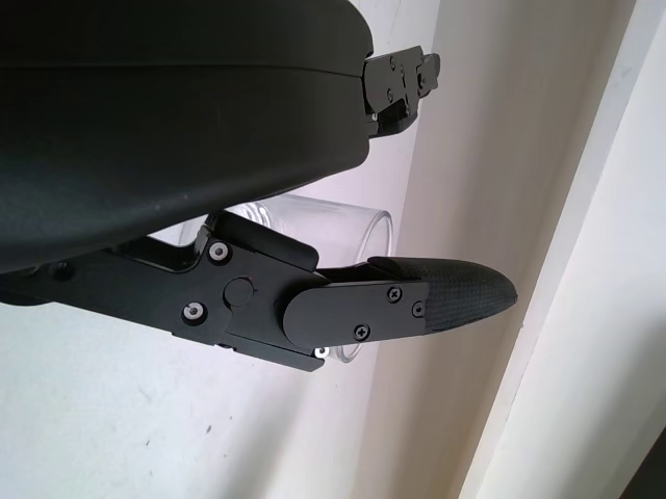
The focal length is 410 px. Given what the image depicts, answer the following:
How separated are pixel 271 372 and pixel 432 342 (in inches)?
13.96

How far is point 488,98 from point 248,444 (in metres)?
0.479

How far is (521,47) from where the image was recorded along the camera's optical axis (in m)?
0.487

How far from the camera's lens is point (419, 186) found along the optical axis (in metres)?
0.592

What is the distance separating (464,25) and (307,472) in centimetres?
59.7

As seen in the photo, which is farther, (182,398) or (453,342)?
(453,342)

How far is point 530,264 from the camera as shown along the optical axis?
0.510 m

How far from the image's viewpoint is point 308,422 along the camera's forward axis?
0.453 m

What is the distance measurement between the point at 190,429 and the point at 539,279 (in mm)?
377

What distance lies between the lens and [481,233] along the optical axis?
0.565 metres

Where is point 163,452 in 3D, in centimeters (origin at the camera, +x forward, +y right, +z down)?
(23.6, -9.8, 12.0)

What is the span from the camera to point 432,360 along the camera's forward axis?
2.085 ft

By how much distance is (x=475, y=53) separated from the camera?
0.512 meters

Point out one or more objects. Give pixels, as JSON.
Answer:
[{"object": "cup", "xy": [313, 218]}]

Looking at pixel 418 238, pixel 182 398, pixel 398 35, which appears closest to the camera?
pixel 182 398

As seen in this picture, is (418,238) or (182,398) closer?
(182,398)

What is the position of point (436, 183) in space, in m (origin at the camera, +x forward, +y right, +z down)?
(0.579, 0.148, -0.090)

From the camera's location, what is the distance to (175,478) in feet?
0.831
